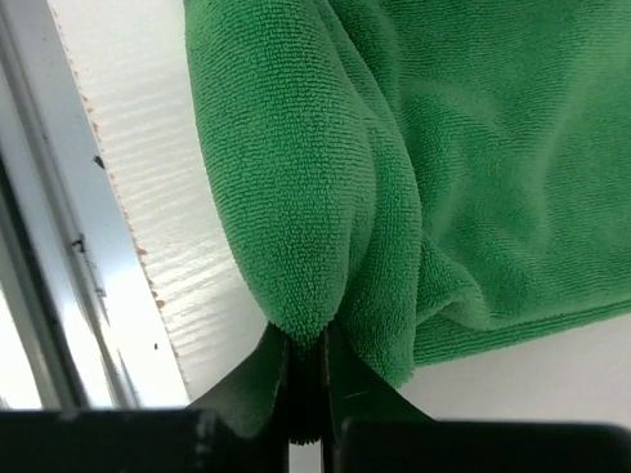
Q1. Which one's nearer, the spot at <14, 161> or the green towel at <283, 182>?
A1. The green towel at <283, 182>.

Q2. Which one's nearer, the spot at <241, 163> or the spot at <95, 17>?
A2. The spot at <241, 163>.

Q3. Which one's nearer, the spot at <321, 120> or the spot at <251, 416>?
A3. The spot at <251, 416>.

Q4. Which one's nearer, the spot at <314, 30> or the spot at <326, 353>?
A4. The spot at <326, 353>.

